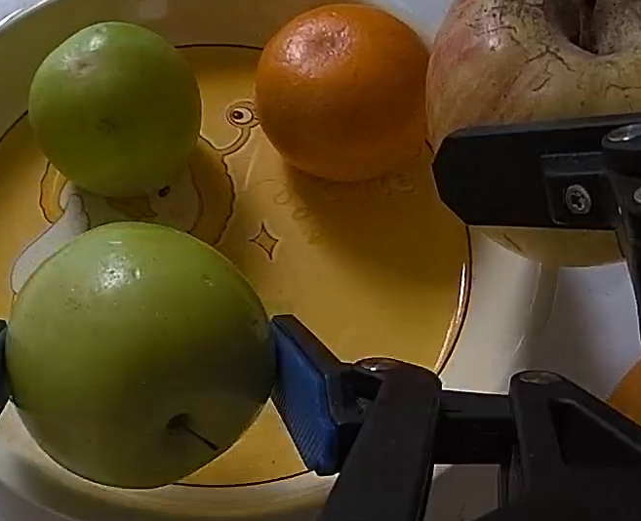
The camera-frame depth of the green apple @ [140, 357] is 0.118 metres.
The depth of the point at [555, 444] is 0.089 metres.
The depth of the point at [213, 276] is 0.130 metres.
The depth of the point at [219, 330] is 0.126 metres.
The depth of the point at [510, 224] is 0.126 metres.
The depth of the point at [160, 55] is 0.203 metres.
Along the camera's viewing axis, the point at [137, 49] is 0.199 metres out.
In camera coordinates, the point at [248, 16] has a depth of 0.258 metres.
